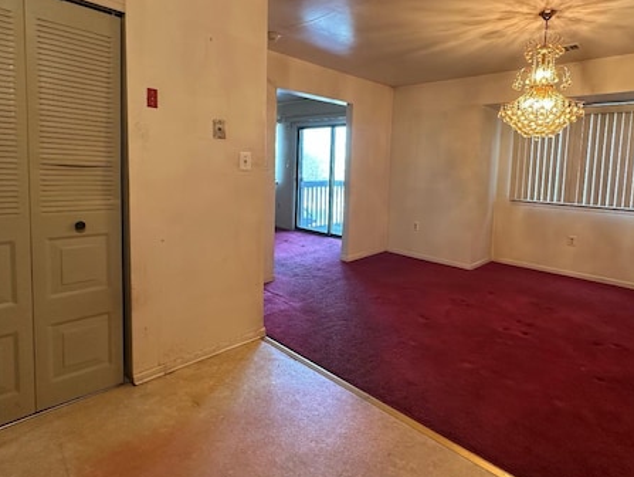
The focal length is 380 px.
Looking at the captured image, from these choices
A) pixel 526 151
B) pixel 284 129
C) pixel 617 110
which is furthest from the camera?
pixel 284 129

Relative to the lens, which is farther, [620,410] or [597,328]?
[597,328]

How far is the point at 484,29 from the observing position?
2620 mm

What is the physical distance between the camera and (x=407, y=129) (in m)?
4.84

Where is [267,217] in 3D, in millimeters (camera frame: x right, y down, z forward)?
(-488, -234, 4000)

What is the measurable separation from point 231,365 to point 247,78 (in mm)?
1746

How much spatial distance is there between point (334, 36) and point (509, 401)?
2895 millimetres

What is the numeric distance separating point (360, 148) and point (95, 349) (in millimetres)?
3499

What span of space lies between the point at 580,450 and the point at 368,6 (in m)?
2.74

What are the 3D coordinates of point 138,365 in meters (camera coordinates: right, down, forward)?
(-0.93, 0.66, 2.22)

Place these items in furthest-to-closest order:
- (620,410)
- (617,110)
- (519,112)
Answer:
(617,110) > (519,112) > (620,410)

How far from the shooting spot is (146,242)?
2.13 m

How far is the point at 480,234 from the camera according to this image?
14.8 feet

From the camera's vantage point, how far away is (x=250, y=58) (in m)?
2.32

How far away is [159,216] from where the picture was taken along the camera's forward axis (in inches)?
84.5

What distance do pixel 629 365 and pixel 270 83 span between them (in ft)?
11.9

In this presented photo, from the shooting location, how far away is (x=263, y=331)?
277 cm

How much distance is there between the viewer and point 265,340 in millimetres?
2730

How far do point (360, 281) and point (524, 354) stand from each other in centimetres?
182

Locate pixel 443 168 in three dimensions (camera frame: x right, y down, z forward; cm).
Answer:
(161, -89, 455)

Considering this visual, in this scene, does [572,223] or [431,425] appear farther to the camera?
[572,223]

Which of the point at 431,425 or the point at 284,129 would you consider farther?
the point at 284,129

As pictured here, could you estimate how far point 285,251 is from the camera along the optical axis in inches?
214
